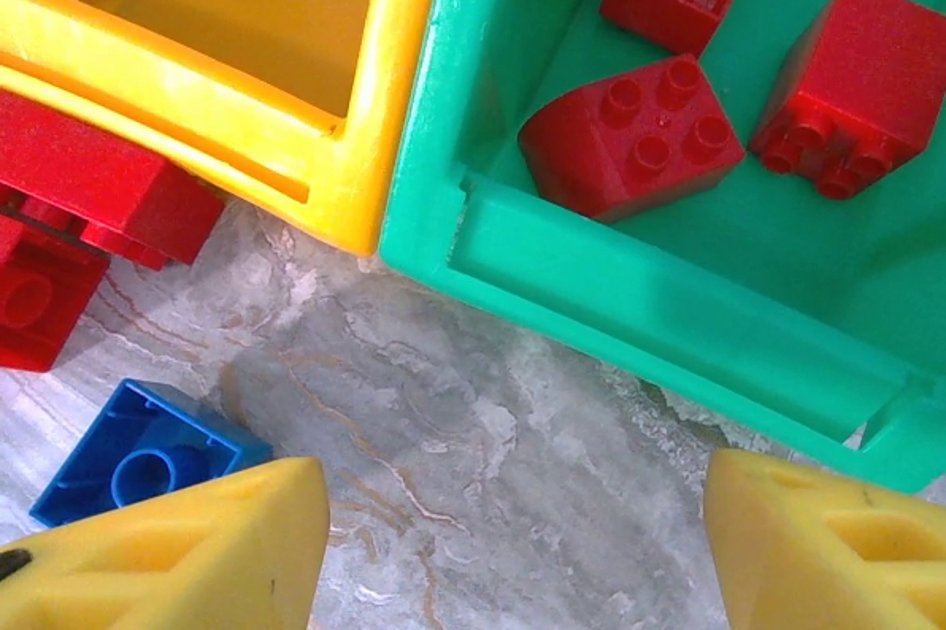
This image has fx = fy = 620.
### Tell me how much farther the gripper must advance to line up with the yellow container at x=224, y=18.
I'd say 122 millimeters.

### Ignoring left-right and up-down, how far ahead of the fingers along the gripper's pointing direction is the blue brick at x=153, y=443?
Approx. 40 millimeters.

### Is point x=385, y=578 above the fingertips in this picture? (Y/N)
N.

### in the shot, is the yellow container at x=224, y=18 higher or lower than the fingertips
The yellow container at x=224, y=18 is higher in the shot.

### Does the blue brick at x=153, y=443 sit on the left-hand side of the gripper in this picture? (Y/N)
Y

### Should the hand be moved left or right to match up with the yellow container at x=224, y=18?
For the yellow container at x=224, y=18, it's left.

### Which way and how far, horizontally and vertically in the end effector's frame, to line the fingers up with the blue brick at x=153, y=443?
The gripper should go 83 millimeters left and 29 millimeters down.

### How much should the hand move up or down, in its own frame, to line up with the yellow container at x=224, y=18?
You'd move 56 millimeters up.

